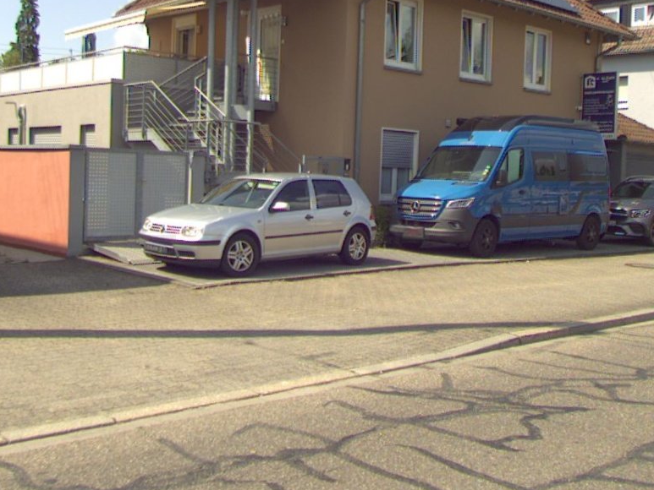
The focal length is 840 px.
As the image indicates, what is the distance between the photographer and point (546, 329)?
9.03 m

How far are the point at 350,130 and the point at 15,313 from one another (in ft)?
33.5

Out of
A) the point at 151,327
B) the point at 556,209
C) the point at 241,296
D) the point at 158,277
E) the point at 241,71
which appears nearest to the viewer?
the point at 151,327

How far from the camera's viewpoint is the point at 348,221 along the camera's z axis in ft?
44.0

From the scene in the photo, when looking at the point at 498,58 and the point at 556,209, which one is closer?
the point at 556,209

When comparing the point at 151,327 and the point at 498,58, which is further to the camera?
the point at 498,58

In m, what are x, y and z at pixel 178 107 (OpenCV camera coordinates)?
(-3.36, -2.97, 18.54)

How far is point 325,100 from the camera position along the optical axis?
1785cm

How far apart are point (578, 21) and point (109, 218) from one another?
14357 mm

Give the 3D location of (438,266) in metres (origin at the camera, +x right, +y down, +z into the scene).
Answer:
(1.85, 0.33, 14.26)

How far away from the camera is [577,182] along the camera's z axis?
719 inches

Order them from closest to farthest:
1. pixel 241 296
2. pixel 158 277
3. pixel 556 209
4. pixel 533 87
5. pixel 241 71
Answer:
1. pixel 241 296
2. pixel 158 277
3. pixel 556 209
4. pixel 241 71
5. pixel 533 87

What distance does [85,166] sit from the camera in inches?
531

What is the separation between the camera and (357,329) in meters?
8.77

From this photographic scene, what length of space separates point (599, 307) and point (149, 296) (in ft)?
18.1

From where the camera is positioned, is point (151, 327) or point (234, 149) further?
point (234, 149)

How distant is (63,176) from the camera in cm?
1340

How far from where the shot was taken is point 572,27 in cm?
2318

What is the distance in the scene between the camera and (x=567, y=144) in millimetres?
18007

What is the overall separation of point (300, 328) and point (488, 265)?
6.86 metres

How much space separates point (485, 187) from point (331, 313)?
737 centimetres

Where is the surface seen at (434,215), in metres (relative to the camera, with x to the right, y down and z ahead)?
(1.99, -0.53, 15.91)

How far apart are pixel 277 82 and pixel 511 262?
6.90 meters
